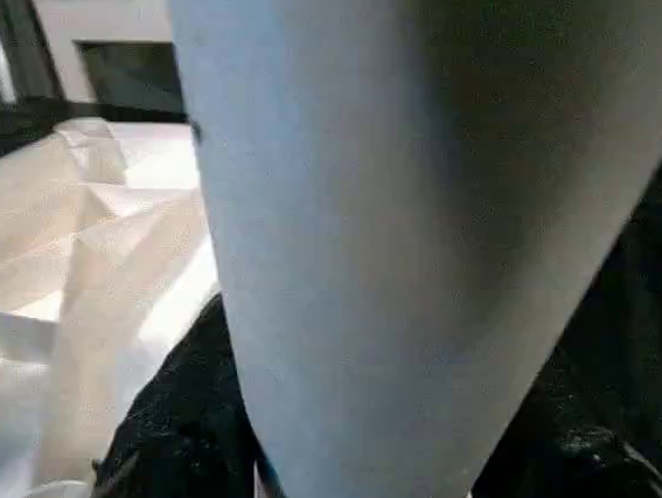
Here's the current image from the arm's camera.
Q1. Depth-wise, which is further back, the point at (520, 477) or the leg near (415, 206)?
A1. the point at (520, 477)

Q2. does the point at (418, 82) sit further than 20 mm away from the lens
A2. yes

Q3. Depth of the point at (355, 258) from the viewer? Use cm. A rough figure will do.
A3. approx. 5 cm

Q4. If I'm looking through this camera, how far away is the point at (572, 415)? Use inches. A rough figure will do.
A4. approx. 3 in

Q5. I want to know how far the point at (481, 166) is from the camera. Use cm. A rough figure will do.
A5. approx. 4 cm

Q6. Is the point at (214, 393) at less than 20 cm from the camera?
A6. yes

